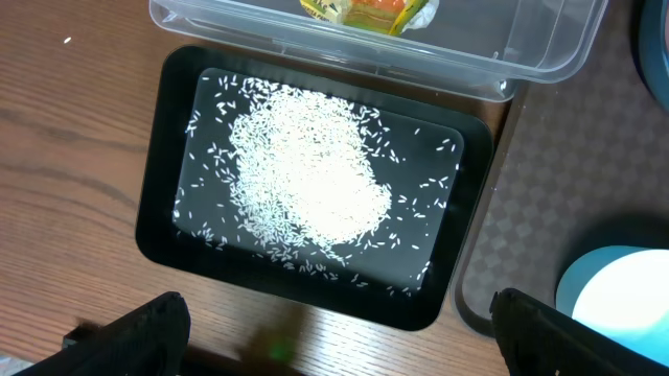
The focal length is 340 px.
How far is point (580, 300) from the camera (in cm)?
28.0
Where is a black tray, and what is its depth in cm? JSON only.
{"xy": [408, 311], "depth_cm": 31.2}
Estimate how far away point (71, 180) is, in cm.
33.2
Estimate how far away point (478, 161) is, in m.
0.294
